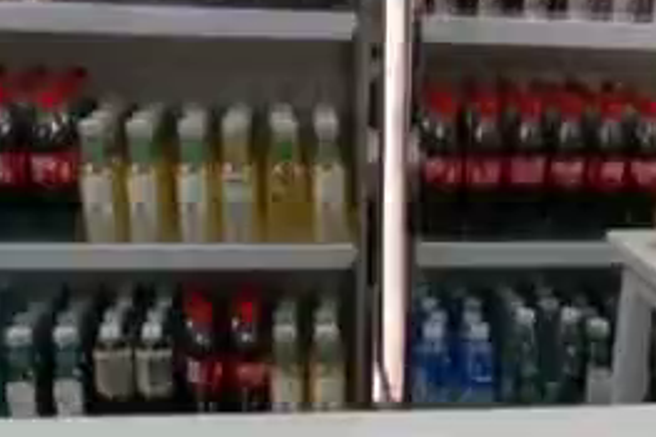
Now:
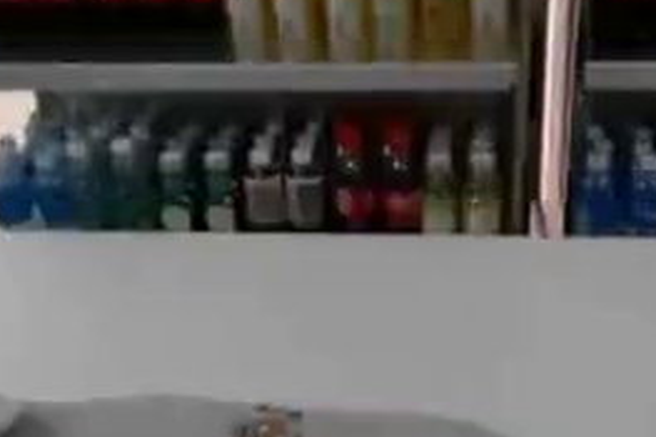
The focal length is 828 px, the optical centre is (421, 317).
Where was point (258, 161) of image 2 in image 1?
[108, 334]
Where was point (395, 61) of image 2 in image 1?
[242, 242]
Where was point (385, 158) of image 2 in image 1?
[234, 331]
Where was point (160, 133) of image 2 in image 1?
[7, 309]
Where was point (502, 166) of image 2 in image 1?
[345, 336]
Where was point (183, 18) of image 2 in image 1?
[35, 202]
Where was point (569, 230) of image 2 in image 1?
[409, 395]
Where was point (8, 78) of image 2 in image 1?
out of view
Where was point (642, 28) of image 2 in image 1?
[464, 216]
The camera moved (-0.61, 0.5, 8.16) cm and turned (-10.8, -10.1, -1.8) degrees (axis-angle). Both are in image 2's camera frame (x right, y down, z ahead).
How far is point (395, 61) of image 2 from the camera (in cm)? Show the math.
Match in image 1: (242, 242)
Lens distortion: small
With the camera's turn undone = (242, 242) rotated by (10.8, 10.1, 1.8) degrees = (392, 80)
Shift in y = 80 − 61 = 19 px
Pixels from centre = 80 − 317 = -237 px
Depth = (focal length × move down − pixels from centre × move ahead) ÷ shift = (828 × 0.5 − (-237) × 8.16) ÷ 19 = (414 − (-1933.92)) ÷ 19 = 2347.92 ÷ 19 = 123.6 cm
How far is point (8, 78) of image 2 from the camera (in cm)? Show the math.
Match in image 1: out of view, so can't triangulate
Depth ≈ 125.0 cm
